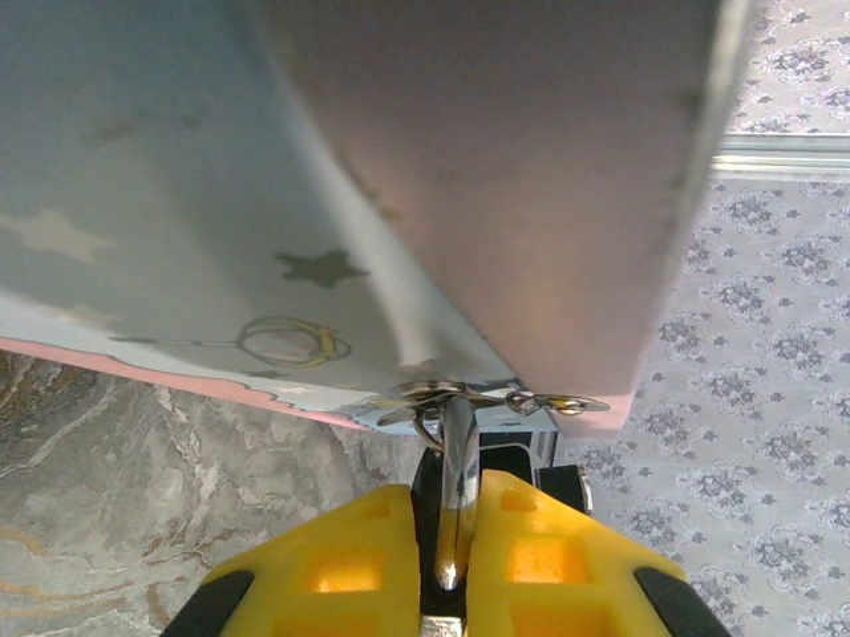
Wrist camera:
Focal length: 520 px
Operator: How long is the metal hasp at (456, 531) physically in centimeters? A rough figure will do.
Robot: 3 centimetres
